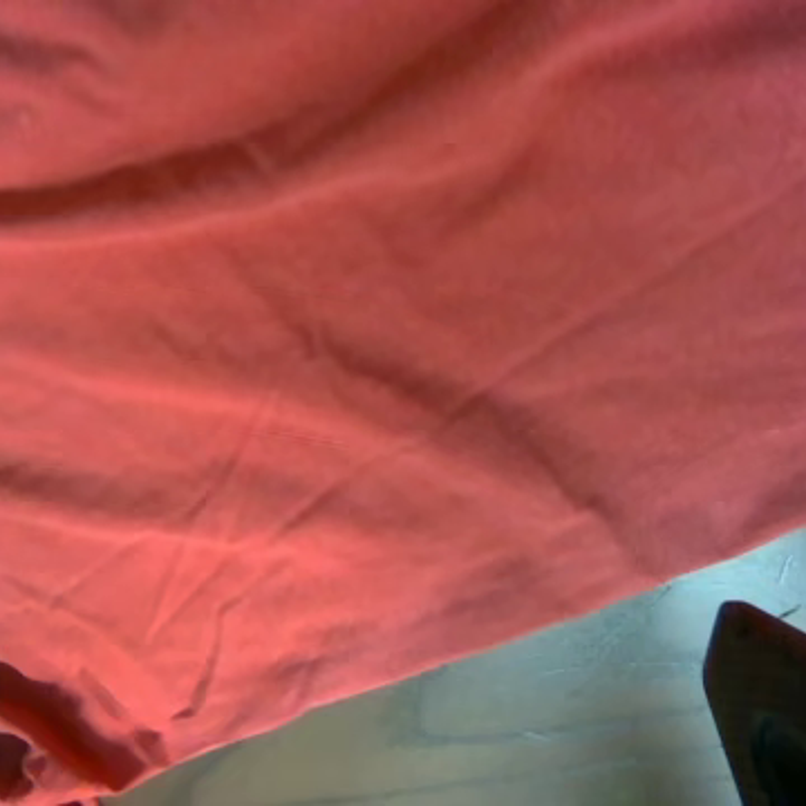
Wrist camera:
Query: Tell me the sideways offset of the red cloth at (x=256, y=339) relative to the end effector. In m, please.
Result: Left 0.026 metres.
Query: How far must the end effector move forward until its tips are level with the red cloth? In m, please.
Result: 0.131 metres.
